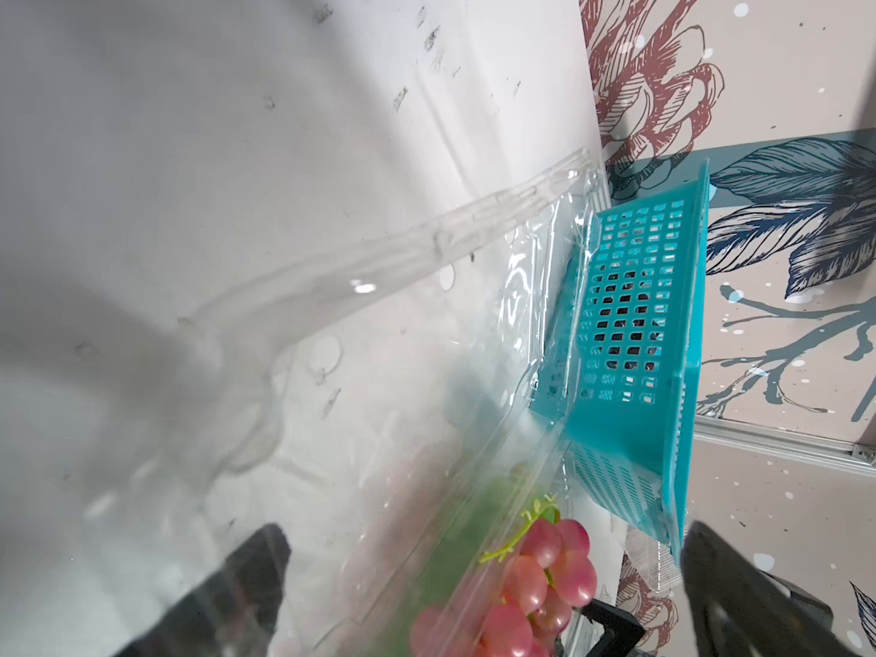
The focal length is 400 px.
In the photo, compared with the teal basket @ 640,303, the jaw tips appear lower.
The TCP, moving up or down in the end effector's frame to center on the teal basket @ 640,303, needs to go 4 centimetres down.
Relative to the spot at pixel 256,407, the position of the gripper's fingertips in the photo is lower.
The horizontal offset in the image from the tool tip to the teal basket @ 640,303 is 11 centimetres to the right.
